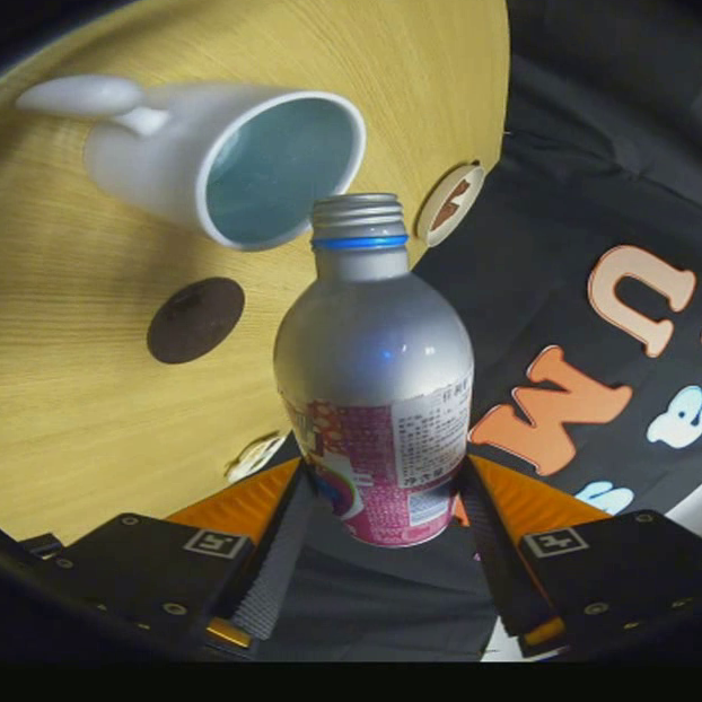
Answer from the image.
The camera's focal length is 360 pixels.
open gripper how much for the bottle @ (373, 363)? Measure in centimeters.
About 6.3 cm
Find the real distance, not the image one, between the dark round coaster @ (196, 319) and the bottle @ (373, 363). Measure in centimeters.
About 24.4 cm
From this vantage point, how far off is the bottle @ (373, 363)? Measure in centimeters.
About 9.8 cm
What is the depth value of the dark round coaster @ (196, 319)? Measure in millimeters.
About 286 mm
